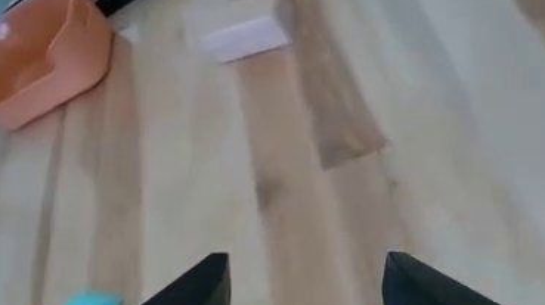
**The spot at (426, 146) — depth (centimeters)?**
25.8

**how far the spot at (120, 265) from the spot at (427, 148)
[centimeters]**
21.2

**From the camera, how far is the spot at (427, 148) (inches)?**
10.2

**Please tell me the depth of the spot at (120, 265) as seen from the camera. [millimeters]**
319

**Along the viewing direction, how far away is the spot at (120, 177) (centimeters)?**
36.9

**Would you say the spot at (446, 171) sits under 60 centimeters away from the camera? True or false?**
true

